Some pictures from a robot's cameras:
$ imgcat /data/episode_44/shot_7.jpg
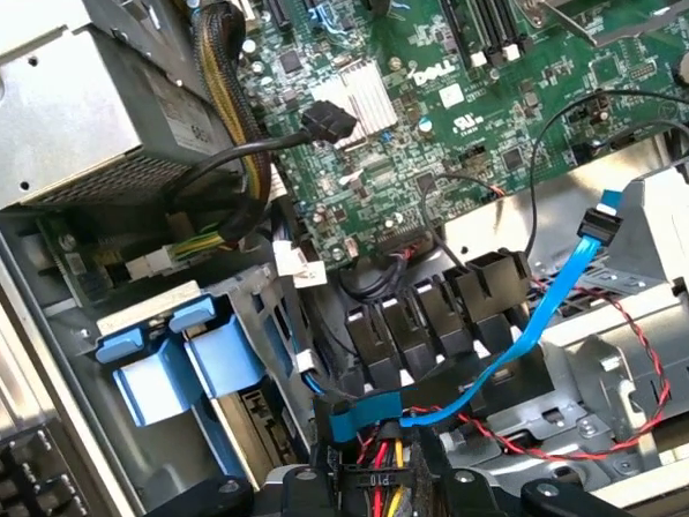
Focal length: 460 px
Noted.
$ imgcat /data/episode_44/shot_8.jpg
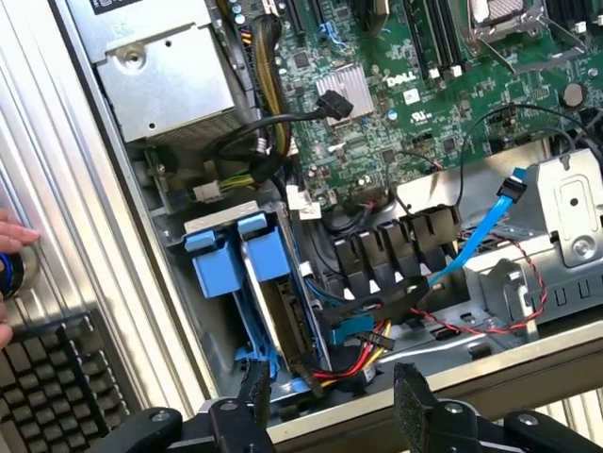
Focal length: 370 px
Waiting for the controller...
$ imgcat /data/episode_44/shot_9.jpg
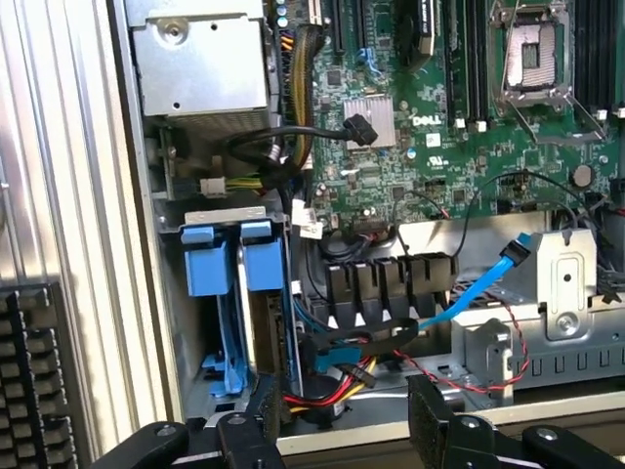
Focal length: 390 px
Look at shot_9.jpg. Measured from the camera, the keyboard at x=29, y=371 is 34 centimeters away.
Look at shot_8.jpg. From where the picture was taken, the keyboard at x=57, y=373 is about 35 centimeters away.
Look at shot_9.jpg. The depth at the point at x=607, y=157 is 37 centimeters.
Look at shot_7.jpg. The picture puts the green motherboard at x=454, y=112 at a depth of 30 centimeters.
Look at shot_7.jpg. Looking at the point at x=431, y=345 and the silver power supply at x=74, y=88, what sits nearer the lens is the silver power supply at x=74, y=88.
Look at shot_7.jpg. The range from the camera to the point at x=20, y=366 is 35 centimeters.
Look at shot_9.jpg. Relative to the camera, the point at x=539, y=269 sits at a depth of 29 centimeters.
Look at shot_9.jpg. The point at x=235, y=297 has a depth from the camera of 24 centimeters.
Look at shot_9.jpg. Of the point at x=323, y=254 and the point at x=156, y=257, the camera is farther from the point at x=323, y=254.
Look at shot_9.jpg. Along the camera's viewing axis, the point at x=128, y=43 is 19 centimeters out.
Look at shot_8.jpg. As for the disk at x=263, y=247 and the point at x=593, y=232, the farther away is the point at x=593, y=232.
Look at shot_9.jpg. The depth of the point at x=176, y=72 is 19 centimeters.
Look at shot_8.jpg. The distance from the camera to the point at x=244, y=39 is 30 centimeters.
